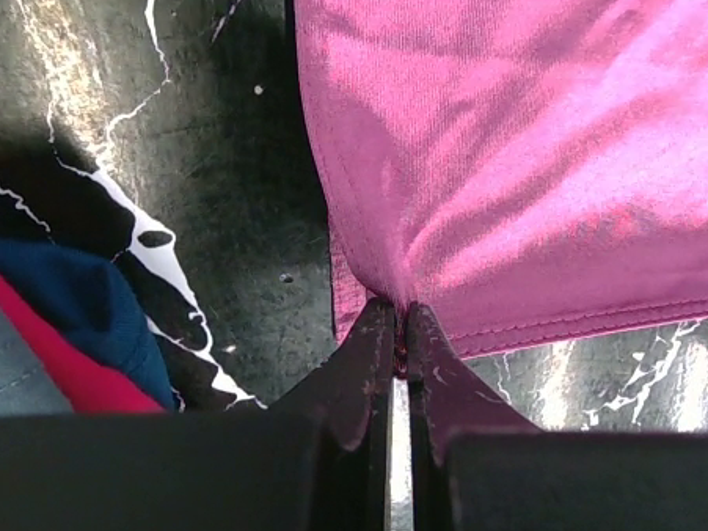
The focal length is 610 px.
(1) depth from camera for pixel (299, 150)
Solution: 14.7cm
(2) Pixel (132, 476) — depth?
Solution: 3.3cm
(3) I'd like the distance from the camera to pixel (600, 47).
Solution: 14.9cm
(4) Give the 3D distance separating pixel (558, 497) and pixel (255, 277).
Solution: 12.6cm
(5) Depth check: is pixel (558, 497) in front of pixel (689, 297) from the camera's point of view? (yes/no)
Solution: Yes
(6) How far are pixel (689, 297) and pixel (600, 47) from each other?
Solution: 9.3cm
